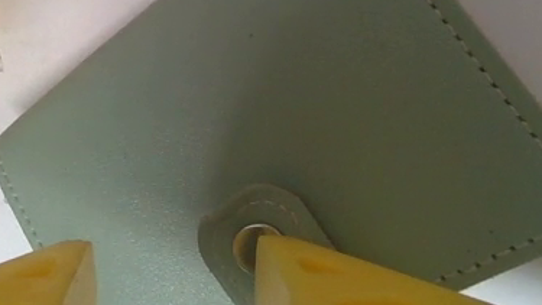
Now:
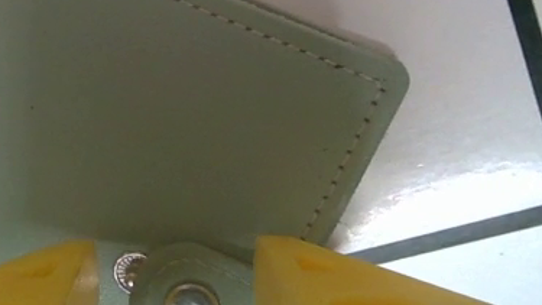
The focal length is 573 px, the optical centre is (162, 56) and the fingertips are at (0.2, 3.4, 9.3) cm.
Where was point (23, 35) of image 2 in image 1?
out of view
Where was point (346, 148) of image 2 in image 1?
[512, 244]
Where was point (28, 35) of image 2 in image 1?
out of view
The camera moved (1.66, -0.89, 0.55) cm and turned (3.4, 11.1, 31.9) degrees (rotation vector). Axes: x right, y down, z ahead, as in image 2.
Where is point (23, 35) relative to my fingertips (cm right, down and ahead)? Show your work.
In image 1: out of view, so can't triangulate
Estimated depth ≈ 10.1 cm
Right of the camera = (x - centre x) · depth / focal length = (23 - 162) · 10.1 / 573 = -2.5 cm
Down from the camera = (y - centre y) · depth / focal length = (35 - 56) · 10.1 / 573 = -0.4 cm
From the fingertips = (right, down, depth) - fingertips = (-2.5, -0.4, 10.1) - (0.2, 3.4, 9.3) = (-2.7, -3.8, 0.8) cm
If I closed now, would that point be between the fingertips? no
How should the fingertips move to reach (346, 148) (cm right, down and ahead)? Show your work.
In image 1: (512, 244)
Lens distortion: small
Corrected for the turn = (512, 244) rotated by (-3.4, -11.1, -31.9) degrees = (430, 92)
Shift in x = 430 - 346 = 84 px
Pixels from centre = 430 - 162 = 268 px
Depth = (focal length · move right - pixels from centre · move ahead) / shift = (573 · 1.66 - 268 · 0.55) / 84 = (951.18 - 147.4) / 84 = 803.78 / 84 = 9.6 cm
Right of the camera = (x - centre x) · depth / focal length = (346 - 162) · 9.6 / 573 = 3.1 cm
Down from the camera = (y - centre y) · depth / focal length = (148 - 56) · 9.6 / 573 = 1.5 cm
From the fingertips = (right, down, depth) - fingertips = (3.1, 1.5, 9.6) - (0.2, 3.4, 9.3) = (2.9, -1.9, 0.3) cm
If I closed now, would that point be between the fingertips? maybe
